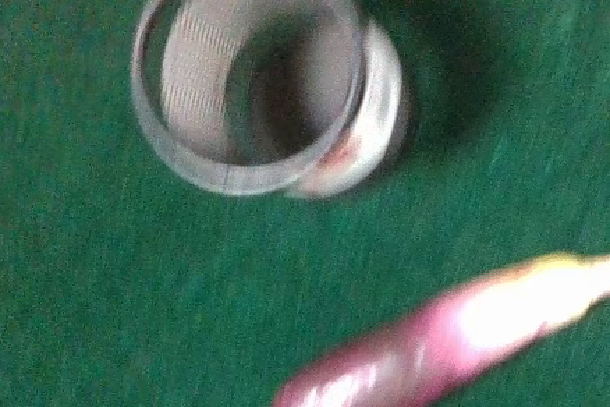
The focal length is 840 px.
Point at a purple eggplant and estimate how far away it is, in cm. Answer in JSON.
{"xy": [431, 353], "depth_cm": 35.1}
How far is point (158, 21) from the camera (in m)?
0.319
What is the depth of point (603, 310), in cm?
36.7
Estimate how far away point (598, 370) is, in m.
0.369
